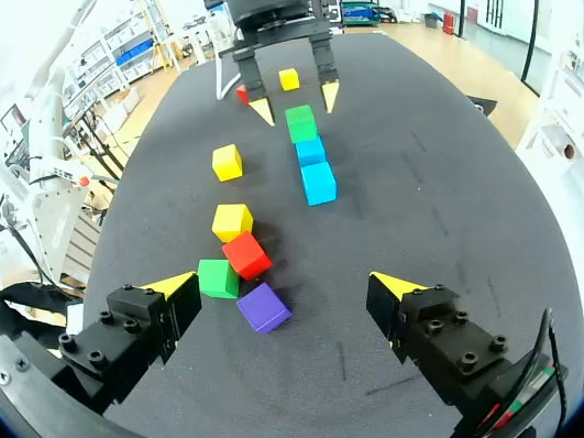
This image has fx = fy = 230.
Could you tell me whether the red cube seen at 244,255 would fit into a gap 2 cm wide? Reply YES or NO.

NO

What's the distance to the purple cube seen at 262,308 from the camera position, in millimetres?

It's roughly 163 mm from the lens.

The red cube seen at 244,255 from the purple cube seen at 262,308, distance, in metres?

Roughly 0.049 m in a straight line.

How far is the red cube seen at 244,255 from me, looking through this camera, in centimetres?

About 19.3 cm from the camera.

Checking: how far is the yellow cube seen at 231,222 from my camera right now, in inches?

8.5 in.

